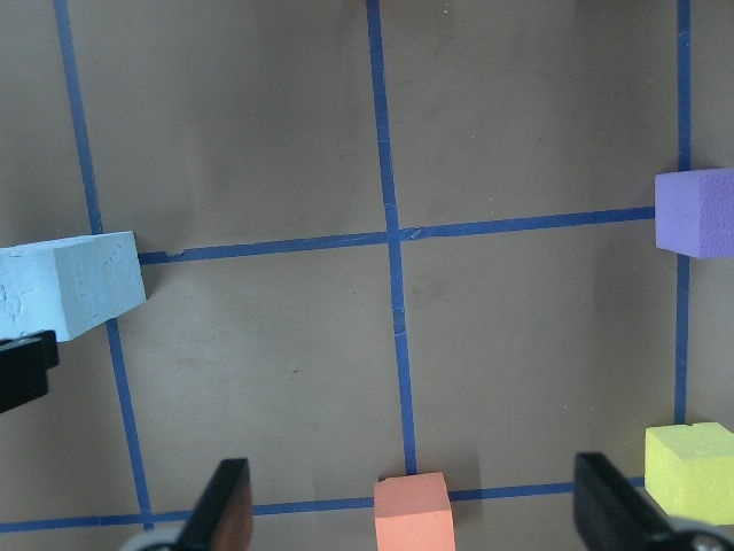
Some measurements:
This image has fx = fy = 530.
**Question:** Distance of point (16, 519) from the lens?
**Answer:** 49.0 cm

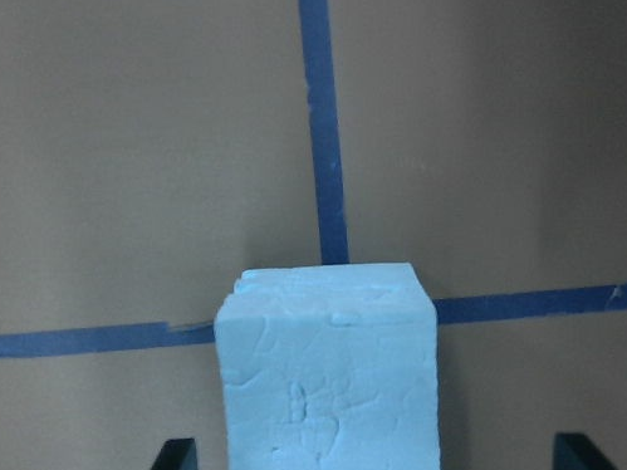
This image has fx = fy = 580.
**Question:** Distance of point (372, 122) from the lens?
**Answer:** 20.3 cm

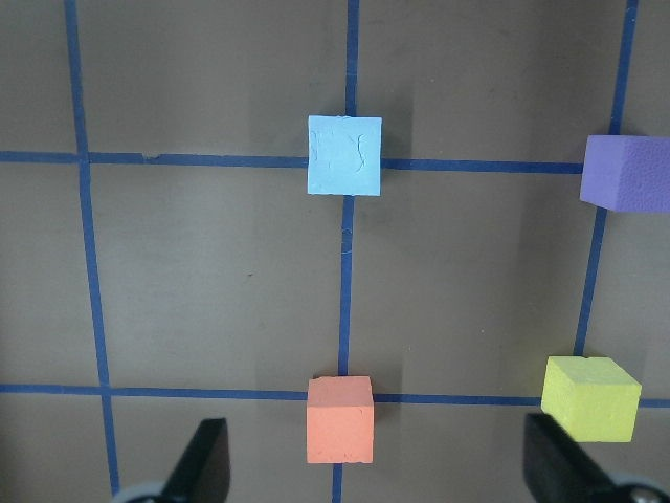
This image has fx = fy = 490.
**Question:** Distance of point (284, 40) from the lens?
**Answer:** 42.0 cm

